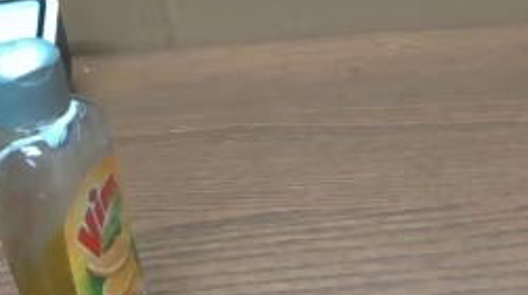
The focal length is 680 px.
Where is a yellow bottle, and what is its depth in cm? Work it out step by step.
Pixel: (49, 170)
Opposite edges: (0, 239), (121, 205)
Apparent span = √((121 − 0)² + (239 − 205)²) = 126 px
Physical span ≈ 5.0 cm
Depth = focal length × physical span / apparent span = 680 × 5.0 / 126 = 27.0 cm
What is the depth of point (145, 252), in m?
0.392
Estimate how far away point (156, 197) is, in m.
0.440
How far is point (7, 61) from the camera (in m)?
0.254
